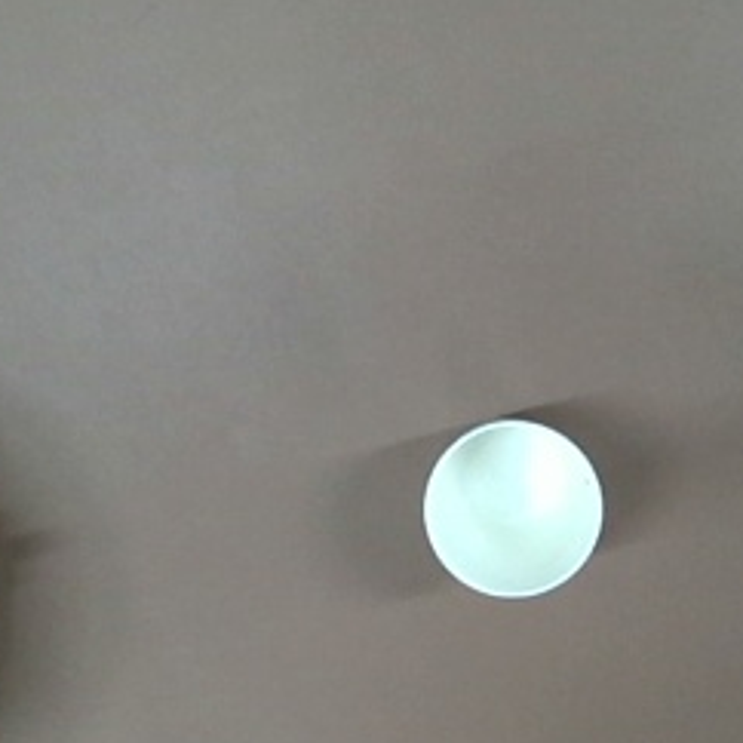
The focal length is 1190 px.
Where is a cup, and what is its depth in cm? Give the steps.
Location: (514, 495)
Endpoints: (473, 430), (553, 589)
Apparent span = sqrt((553 - 473)^2 + (589 - 430)^2) = 178 px
Real span ≈ 7.7 cm
Distance from the camera = focal length * real span / apparent span = 1190 * 7.7 / 178 = 51.5 cm
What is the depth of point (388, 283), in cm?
58.1
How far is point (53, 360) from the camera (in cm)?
59.1
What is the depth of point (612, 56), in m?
0.56
